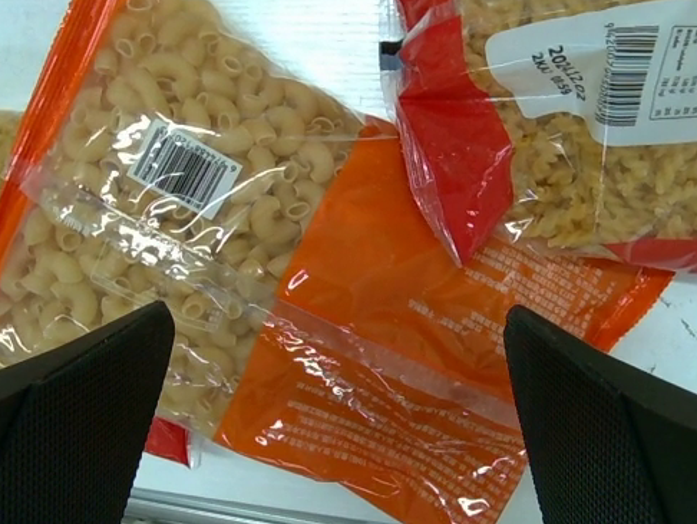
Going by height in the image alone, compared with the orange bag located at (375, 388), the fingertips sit higher.
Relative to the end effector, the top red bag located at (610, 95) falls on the right.
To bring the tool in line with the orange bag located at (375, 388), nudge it right.
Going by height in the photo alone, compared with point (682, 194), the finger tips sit lower.
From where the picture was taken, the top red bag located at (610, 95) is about 18.1 centimeters away.
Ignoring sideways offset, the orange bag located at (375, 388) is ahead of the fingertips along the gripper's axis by 2.5 centimeters.
